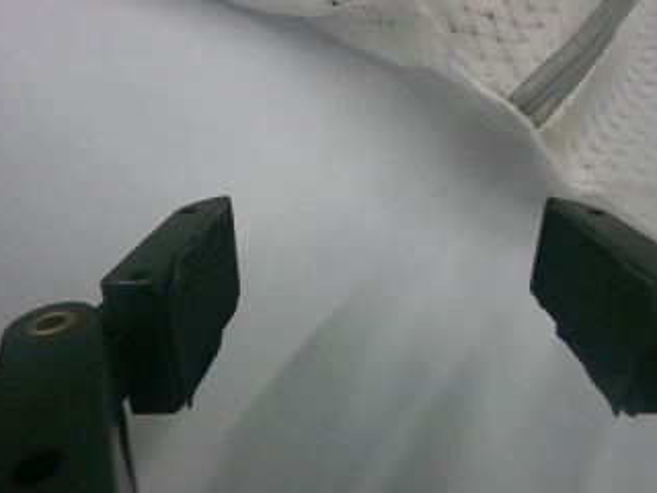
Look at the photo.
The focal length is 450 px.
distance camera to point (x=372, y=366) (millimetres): 123
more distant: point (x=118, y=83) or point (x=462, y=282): point (x=118, y=83)
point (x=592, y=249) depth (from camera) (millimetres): 82
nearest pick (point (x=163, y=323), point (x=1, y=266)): point (x=163, y=323)
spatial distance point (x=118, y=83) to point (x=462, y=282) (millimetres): 168
